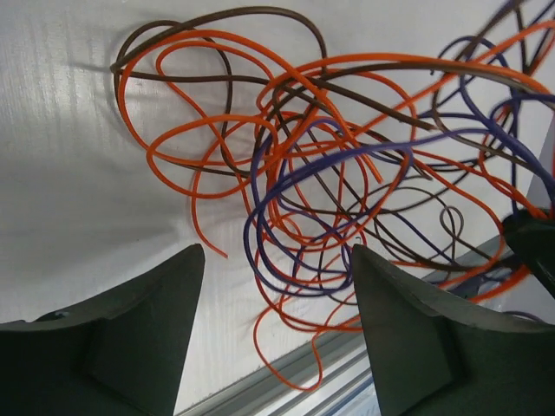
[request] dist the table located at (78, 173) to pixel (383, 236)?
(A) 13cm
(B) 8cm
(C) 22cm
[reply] C
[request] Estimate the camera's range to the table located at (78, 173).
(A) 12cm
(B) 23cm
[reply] A
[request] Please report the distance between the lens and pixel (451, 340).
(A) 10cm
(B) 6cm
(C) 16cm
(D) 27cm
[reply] B
